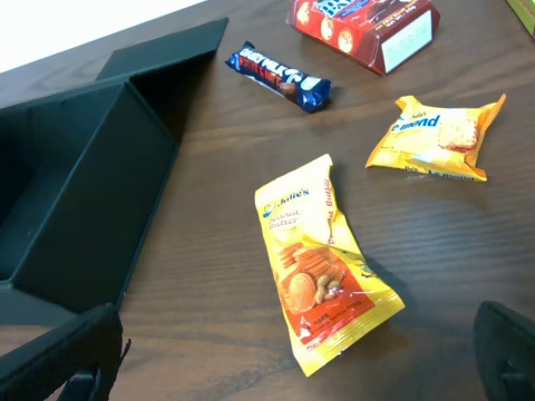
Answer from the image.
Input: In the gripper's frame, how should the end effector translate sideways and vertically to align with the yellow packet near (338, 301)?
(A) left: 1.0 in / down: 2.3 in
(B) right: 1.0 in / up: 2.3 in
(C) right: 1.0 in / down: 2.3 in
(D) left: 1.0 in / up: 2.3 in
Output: (C) right: 1.0 in / down: 2.3 in
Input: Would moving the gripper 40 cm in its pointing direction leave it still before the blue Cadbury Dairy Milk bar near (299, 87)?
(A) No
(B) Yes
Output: (A) No
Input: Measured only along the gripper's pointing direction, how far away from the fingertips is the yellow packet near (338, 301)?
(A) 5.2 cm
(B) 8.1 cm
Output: (B) 8.1 cm
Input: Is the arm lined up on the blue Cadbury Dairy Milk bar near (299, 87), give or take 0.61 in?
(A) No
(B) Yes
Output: (A) No
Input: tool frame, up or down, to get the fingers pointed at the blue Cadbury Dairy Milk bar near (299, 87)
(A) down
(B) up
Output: (B) up
